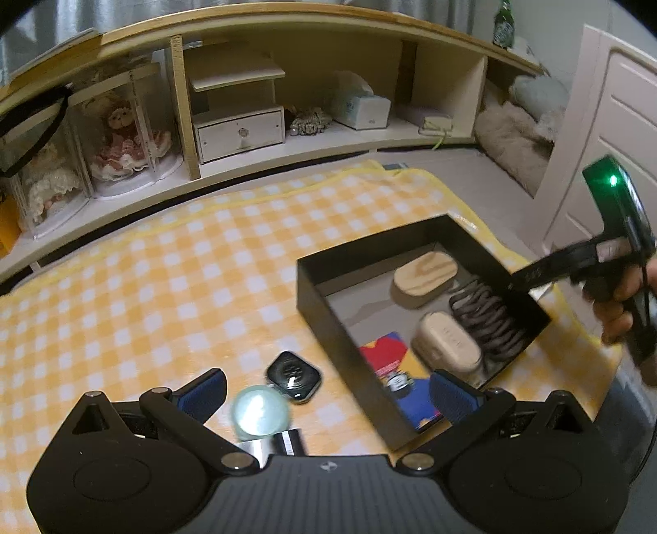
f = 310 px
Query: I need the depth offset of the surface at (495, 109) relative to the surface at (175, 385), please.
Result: around 33.9 cm
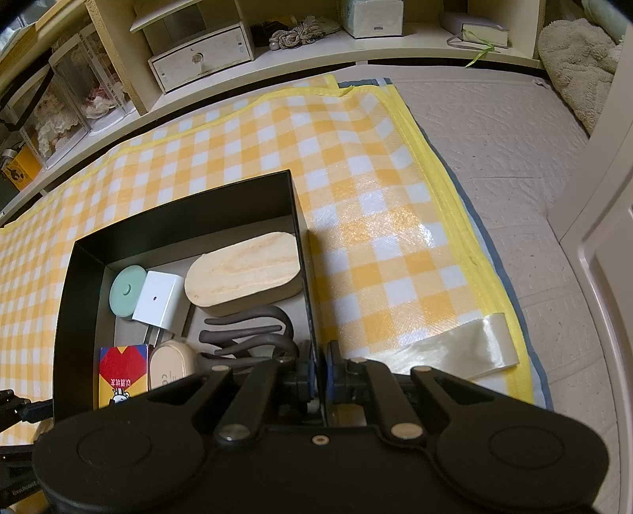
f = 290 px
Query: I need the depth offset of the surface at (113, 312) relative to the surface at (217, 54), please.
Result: around -15.1 cm
